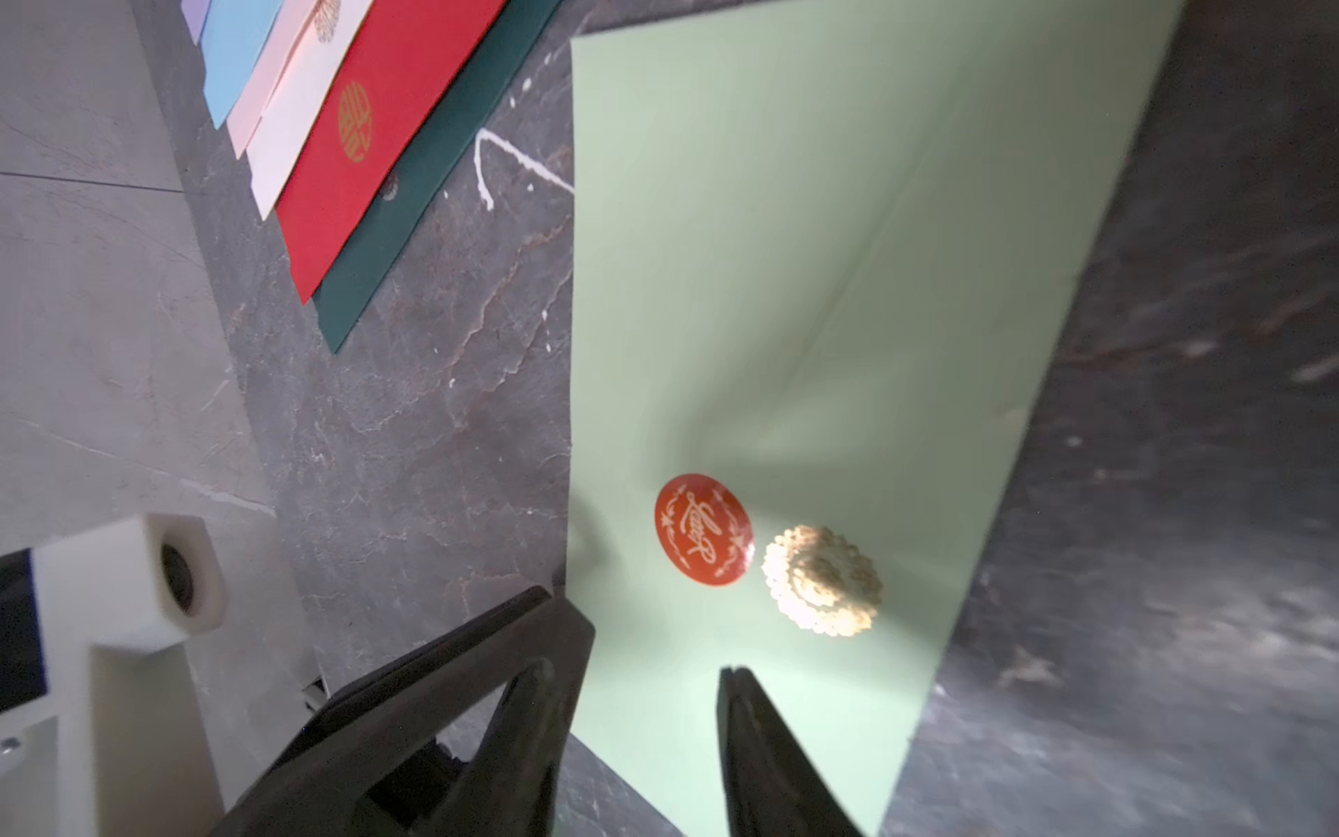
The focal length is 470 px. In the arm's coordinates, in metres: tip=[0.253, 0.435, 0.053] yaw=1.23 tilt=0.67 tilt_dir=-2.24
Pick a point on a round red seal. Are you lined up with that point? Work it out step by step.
Round red seal: pixel (704, 529)
Going straight down, the gripper lands at: (736, 591)
Error right in the picture: about -0.010 m
Error up in the picture: about 0.014 m
Picture right, in the arm's axes = (cos(yaw), sin(yaw)) = (cos(1.23), sin(1.23)) = (0.334, 0.942)
Picture up, in the arm's axes = (-sin(yaw), cos(yaw)) = (-0.942, 0.334)
Move = error right * picture right + error up * picture up = -0.010 * (0.334, 0.942) + 0.014 * (-0.942, 0.334) = (-0.017, -0.005) m
New position = tip + move = (0.253, 0.435) + (-0.017, -0.005) = (0.236, 0.430) m
Distance to move = sqrt((-0.017)^2 + (-0.005)^2) = 0.018 m
Lined up (within 0.02 m)? 0.018 < 0.02, so yes
